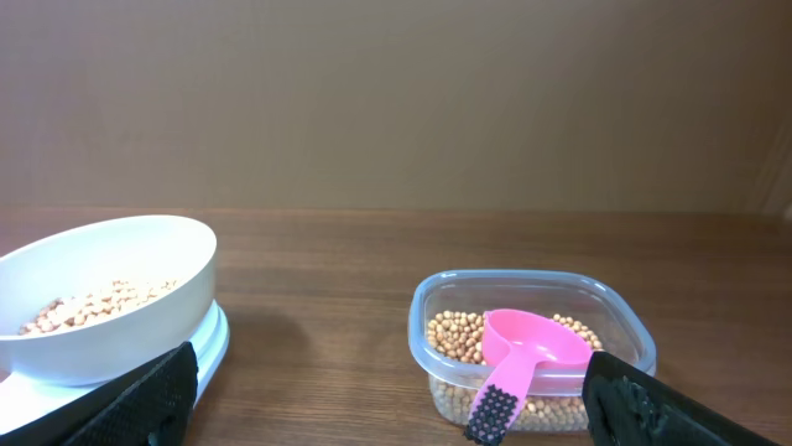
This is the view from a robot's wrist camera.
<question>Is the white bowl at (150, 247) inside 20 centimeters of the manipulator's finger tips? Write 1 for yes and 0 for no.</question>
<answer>0</answer>
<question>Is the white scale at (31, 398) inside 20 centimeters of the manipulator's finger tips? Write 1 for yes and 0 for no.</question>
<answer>0</answer>
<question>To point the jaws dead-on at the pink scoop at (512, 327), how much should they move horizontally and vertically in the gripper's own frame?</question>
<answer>right: 9.4 centimeters, then down: 13.5 centimeters</answer>
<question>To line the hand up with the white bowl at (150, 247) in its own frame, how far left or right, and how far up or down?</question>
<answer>left: 23.1 centimeters, then down: 10.8 centimeters</answer>
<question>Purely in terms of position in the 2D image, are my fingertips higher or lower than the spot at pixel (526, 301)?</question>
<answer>lower</answer>
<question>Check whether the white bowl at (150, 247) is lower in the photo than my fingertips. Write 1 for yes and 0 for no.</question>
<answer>0</answer>
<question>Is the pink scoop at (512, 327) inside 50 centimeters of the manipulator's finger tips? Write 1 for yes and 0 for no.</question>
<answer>1</answer>
